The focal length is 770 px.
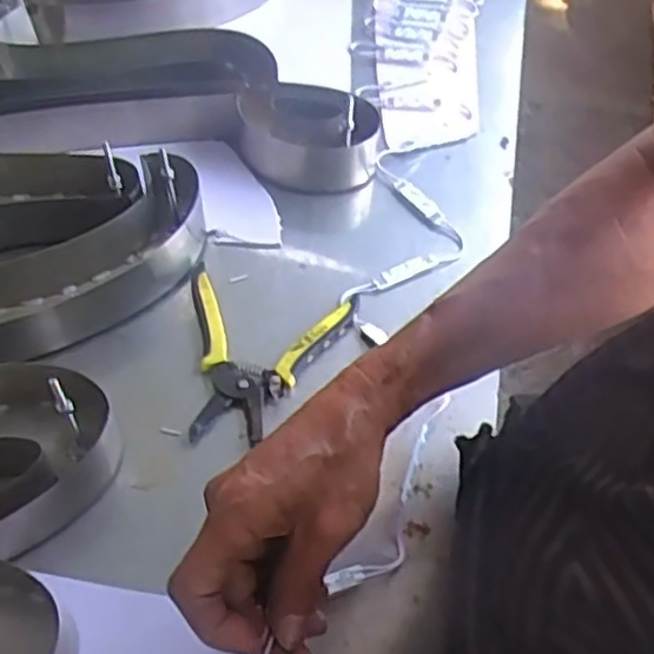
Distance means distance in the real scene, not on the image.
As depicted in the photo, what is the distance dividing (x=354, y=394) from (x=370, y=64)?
1.784ft

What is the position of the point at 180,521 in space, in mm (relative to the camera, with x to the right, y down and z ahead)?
(-100, 132, 529)

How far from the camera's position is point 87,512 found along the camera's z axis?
52.1 cm

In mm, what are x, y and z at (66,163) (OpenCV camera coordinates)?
(-222, -139, 649)

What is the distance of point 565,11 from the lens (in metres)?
2.254

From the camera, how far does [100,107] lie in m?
0.693

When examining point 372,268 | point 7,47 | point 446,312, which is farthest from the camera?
point 7,47

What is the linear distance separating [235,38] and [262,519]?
54.6cm

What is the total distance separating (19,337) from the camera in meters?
0.571

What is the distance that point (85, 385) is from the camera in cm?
53.8

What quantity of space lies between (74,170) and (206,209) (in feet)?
0.382

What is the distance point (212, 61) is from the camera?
73.1 centimetres

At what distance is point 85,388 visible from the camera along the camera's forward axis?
54.0 centimetres

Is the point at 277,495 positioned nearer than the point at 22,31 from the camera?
Yes

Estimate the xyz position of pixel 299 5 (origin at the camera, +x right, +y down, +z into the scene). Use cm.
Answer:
(-3.2, -38.2, 90.2)

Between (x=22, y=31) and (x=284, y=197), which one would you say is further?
(x=22, y=31)

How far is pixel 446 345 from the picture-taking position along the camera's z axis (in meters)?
0.392

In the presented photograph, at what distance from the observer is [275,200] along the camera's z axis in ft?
2.289

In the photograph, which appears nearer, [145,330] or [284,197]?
[145,330]

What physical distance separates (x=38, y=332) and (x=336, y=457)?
0.313 metres

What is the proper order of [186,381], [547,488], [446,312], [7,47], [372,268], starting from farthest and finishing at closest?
[7,47] > [372,268] > [186,381] > [446,312] > [547,488]

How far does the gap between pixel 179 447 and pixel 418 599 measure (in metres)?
0.194

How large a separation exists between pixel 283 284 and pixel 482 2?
1.582ft
